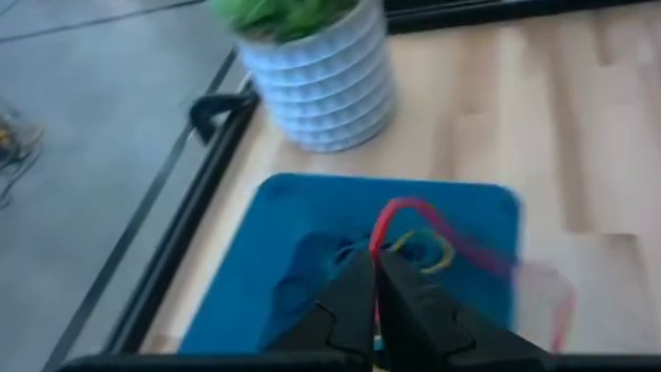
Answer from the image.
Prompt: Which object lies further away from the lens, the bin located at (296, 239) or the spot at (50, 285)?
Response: That would be the spot at (50, 285).

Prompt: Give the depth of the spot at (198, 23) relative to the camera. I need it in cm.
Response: Somewhere near 279.9 centimeters.

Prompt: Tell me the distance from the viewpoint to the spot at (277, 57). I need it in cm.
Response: Roughly 33.2 centimeters from the viewpoint.

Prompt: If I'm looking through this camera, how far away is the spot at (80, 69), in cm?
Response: Close to 289.3 centimeters.

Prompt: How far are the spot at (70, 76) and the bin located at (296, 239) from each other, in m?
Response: Estimated: 3.172 meters.

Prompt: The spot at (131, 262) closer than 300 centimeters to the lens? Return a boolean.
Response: True

